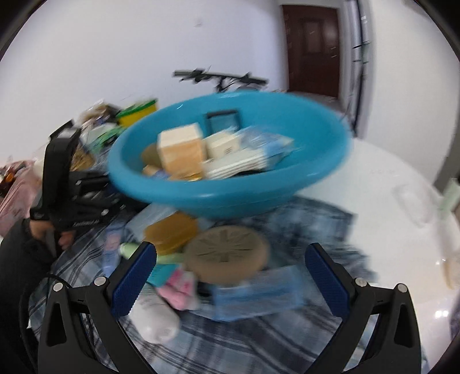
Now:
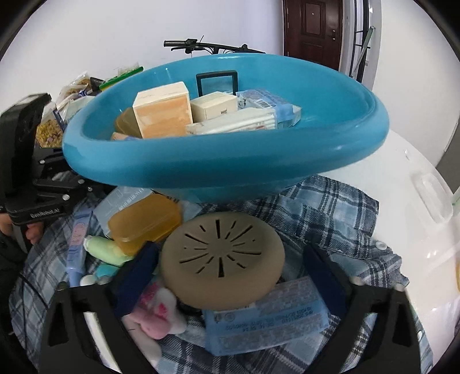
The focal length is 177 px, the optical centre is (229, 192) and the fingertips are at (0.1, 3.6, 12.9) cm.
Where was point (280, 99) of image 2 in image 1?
[273, 135]
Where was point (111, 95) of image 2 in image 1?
[136, 132]
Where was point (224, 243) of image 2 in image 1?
[228, 244]
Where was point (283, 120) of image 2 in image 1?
[275, 153]
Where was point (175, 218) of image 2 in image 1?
[194, 229]
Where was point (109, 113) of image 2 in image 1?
[136, 148]
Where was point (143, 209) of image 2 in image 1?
[170, 222]
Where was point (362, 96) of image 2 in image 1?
[334, 129]
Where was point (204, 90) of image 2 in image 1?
[213, 126]
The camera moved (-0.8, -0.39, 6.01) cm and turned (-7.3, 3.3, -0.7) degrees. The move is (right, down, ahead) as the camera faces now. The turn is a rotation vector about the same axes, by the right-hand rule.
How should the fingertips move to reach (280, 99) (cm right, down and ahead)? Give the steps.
Same point in image 1: (273, 135)
Lens distortion: too large to triangulate
Depth ≈ 19.5 cm
Right of the camera ≈ 6.5 cm
Down from the camera ≈ -11.8 cm
Offset = (right, down, depth) − fingertips = (6.5, -11.8, 19.5) − (0.1, 3.6, 12.9) = (6.4, -15.4, 6.6) cm
If I closed now, would that point be between the fingertips? no
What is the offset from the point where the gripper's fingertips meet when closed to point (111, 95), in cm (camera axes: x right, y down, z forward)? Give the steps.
Same point in image 1: (136, 132)
Lens distortion: too large to triangulate
Depth ≈ 17.8 cm
Right of the camera ≈ -16.3 cm
Down from the camera ≈ -13.4 cm
Offset = (right, down, depth) − fingertips = (-16.3, -13.4, 17.8) − (0.1, 3.6, 12.9) = (-16.4, -17.0, 4.9) cm
If I closed now, would that point be between the fingertips? no
